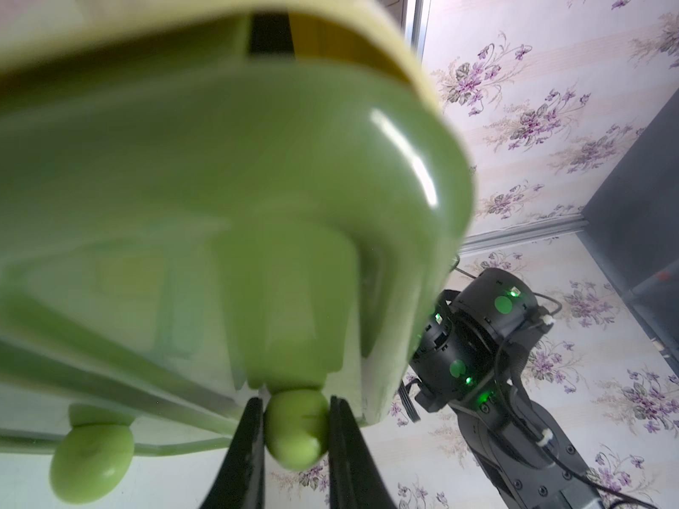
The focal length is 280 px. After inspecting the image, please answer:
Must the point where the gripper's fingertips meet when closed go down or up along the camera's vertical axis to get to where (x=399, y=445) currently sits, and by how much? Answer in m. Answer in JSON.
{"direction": "down", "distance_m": 0.347}

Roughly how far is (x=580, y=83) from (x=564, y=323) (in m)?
0.513

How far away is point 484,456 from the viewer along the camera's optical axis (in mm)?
259

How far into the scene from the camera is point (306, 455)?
0.080 metres

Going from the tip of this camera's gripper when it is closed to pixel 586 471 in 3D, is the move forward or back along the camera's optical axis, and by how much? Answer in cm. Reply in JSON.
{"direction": "forward", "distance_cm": 13.1}

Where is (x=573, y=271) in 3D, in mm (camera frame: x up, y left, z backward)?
(-43, -625, -847)

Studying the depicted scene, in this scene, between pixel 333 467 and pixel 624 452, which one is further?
pixel 624 452

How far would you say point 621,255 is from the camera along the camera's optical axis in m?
0.835

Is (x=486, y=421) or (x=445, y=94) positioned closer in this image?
(x=486, y=421)

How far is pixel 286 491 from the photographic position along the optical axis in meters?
0.601

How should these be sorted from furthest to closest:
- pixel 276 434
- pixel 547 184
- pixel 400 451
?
pixel 547 184
pixel 400 451
pixel 276 434

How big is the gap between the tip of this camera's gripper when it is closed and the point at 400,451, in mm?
674

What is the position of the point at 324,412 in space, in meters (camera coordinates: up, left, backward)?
(-0.046, 0.005, -0.089)

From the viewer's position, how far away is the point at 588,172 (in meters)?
0.767

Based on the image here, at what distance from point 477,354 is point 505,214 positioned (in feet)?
2.185

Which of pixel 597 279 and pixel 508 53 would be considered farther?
pixel 597 279

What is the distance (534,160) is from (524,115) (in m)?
0.140

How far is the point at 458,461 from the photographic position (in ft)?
2.118

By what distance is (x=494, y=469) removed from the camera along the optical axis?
0.820 ft

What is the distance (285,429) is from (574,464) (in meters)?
0.253

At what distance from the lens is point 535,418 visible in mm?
239

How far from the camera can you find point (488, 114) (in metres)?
0.577

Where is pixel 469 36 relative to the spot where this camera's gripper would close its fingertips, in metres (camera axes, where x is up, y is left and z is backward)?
(0.365, -0.208, -0.367)

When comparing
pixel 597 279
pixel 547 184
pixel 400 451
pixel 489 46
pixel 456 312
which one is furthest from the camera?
pixel 597 279

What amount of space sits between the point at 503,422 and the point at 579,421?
62.1 centimetres

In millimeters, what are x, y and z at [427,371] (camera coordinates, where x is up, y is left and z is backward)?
(-94, -74, -257)

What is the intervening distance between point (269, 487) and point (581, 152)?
2.931 feet
